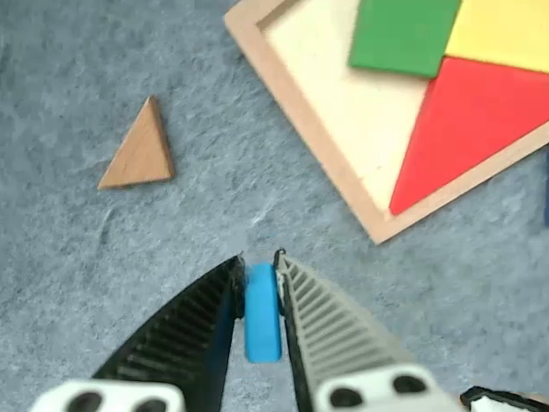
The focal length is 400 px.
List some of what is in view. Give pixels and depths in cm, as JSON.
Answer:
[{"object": "red triangle", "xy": [472, 120], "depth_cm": 16.5}, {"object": "brown triangle", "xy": [137, 155], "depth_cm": 17.2}, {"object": "yellow triangle", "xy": [512, 33], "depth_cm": 15.0}, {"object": "wooden tray", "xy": [302, 120], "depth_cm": 16.6}, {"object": "green square", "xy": [405, 33], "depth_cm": 15.0}, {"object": "grey carpet", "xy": [72, 262], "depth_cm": 20.7}]

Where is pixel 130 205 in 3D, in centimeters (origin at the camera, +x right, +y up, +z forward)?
(-7.0, 0.0, 19.3)

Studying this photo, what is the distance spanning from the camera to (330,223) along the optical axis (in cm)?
19.8

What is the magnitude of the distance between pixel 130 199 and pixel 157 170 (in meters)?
0.027

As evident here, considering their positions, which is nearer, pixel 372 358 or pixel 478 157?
pixel 372 358

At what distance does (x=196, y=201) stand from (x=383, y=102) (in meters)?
0.096

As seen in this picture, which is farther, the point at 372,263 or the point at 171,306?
the point at 372,263

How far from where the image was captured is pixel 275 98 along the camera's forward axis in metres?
0.171

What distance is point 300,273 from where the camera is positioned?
11.9 cm

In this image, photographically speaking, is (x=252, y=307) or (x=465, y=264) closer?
(x=252, y=307)

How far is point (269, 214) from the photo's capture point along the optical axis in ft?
0.639

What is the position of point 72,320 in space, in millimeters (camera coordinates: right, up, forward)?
(-114, -65, 225)

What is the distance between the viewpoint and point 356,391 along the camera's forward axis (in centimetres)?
7.3

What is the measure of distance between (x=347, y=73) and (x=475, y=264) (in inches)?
4.76

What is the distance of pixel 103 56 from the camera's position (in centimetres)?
16.3

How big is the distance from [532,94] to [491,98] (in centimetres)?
1.7

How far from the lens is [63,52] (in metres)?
0.163

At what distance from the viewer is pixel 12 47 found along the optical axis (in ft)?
0.530
